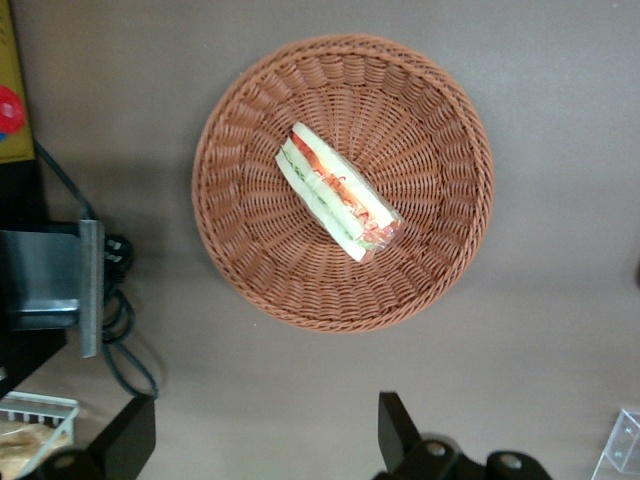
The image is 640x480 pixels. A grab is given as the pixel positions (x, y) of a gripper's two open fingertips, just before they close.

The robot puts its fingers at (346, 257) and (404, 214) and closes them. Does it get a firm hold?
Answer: Yes

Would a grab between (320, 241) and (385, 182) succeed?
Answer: Yes

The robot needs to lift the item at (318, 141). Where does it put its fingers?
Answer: [[321, 243], [378, 172]]

